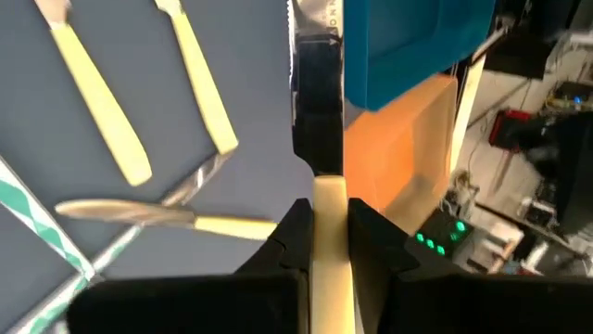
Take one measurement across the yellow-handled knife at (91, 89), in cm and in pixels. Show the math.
Real size ≈ 1.5 cm
Edge pixels: (81, 95), (104, 83)
Size in the image = √((104 − 81)² + (95 − 83)²) = 26 px
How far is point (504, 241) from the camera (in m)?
3.637
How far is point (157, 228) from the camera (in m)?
0.266
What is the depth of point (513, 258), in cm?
327.2
